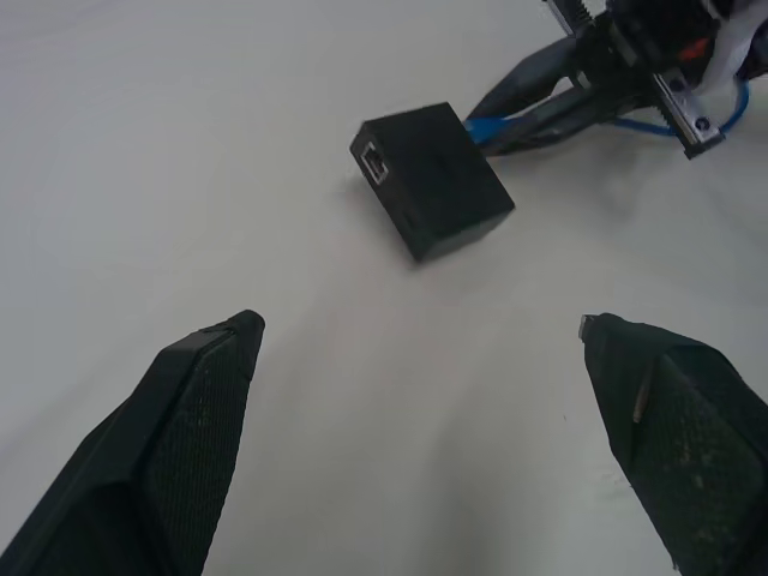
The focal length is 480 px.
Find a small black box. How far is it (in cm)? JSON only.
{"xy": [436, 185], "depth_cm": 18.4}
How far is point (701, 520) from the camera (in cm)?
6.4
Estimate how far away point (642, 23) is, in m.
0.203
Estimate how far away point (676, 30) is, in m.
0.197
